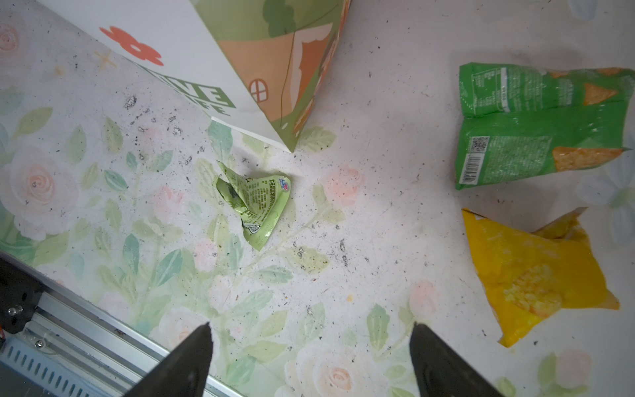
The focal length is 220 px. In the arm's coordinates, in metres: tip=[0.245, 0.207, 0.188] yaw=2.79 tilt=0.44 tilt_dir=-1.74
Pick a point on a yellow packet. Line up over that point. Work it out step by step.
Yellow packet: pixel (539, 270)
Going straight down, the gripper lands at: (321, 249)
Gap right in the image ≈ 0.183 m
Gap up in the image ≈ 0.002 m
Image right, in the arm's axes = (cos(yaw), sin(yaw)) = (cos(2.79), sin(2.79)) = (-0.939, 0.344)
Image up, in the arm's axes = (-sin(yaw), cos(yaw)) = (-0.344, -0.939)
Move = gap right · image right + gap up · image up = 0.183 · (-0.939, 0.344) + 0.002 · (-0.344, -0.939) = (-0.173, 0.061) m
Goal = tip + move = (0.245, 0.207) + (-0.173, 0.061) = (0.072, 0.268) m
Length of the move = √((-0.173)² + 0.061²) = 0.183 m
Lined up to begin with (within 0.02 m)? 0.183 ≥ 0.02, so no
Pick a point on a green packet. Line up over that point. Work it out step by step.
Green packet: pixel (530, 133)
Going straight down, the gripper lands at: (321, 249)
Gap right in the image ≈ 0.197 m
Gap up in the image ≈ 0.116 m
Image right, in the arm's axes = (cos(yaw), sin(yaw)) = (cos(2.79), sin(2.79)) = (-0.939, 0.344)
Image up, in the arm's axes = (-sin(yaw), cos(yaw)) = (-0.344, -0.939)
Move = gap right · image right + gap up · image up = 0.197 · (-0.939, 0.344) + 0.116 · (-0.344, -0.939) = (-0.225, -0.041) m
Goal = tip + move = (0.245, 0.207) + (-0.225, -0.041) = (0.020, 0.166) m
Length of the move = √((-0.225)² + (-0.041)²) = 0.229 m
Lined up to begin with (within 0.02 m)? 0.229 ≥ 0.02, so no
